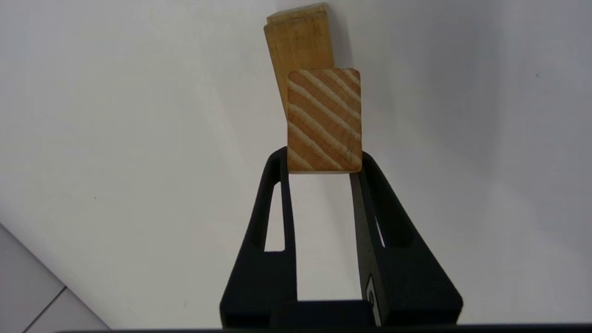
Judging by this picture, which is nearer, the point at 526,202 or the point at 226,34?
the point at 226,34

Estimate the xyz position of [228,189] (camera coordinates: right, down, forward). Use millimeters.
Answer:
(-60, 16, 249)

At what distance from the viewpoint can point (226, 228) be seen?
0.902ft

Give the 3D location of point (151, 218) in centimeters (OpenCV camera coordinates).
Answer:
(-14.3, 4.6, 28.3)

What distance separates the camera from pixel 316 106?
98mm

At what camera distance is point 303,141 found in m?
0.099

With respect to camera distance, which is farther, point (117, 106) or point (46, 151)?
point (46, 151)

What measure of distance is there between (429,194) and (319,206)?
84 mm

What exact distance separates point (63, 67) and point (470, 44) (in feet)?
0.878

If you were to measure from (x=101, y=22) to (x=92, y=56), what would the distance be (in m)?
0.026

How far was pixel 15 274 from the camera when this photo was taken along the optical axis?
336 millimetres

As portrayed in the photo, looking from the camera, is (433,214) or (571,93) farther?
(433,214)

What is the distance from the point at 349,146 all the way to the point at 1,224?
41.8 centimetres

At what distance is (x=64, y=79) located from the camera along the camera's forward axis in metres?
0.216

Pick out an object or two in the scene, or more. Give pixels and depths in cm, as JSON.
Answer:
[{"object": "little skewed", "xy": [300, 46], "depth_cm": 13.5}, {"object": "small flat light-wood rectangular block", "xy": [324, 120], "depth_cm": 9.8}]

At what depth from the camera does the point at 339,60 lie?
0.180 m

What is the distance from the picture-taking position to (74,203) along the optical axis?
0.950 feet

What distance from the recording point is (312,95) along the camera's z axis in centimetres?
9.8
